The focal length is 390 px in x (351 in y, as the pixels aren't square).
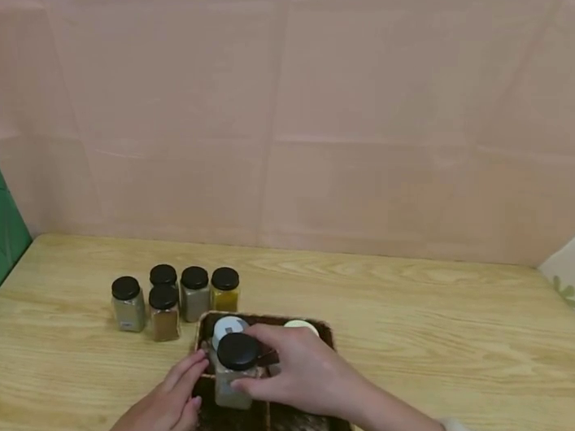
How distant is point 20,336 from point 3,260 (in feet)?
0.610

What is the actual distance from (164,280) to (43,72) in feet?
1.326

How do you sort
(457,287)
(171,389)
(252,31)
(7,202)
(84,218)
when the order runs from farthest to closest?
1. (457,287)
2. (84,218)
3. (7,202)
4. (252,31)
5. (171,389)

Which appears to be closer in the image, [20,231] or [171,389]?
[171,389]

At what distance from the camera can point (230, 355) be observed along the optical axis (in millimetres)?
413

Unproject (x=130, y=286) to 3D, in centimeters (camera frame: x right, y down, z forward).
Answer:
(-23.7, 12.2, 55.8)

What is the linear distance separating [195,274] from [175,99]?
1.000 feet

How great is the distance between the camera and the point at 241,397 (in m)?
0.440

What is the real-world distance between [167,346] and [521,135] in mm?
641

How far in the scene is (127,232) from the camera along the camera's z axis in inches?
30.39

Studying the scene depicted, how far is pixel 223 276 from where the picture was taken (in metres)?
0.606

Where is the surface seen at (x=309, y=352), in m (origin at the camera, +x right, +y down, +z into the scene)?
(0.018, 0.143, 0.389)

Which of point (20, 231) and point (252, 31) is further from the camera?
point (20, 231)

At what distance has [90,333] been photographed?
0.589 meters

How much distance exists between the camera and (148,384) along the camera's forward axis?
54.3 cm

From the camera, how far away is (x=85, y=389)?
0.511m

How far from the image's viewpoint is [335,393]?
1.239ft

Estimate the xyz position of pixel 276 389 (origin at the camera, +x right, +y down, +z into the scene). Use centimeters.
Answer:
(-1.3, 18.3, 38.5)

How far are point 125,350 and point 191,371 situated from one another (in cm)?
16.5

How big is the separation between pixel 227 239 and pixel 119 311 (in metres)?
0.297

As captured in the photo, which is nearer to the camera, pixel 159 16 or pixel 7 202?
pixel 159 16

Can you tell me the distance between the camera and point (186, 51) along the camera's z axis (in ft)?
1.730

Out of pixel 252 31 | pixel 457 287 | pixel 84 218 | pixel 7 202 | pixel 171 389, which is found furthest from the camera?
pixel 457 287
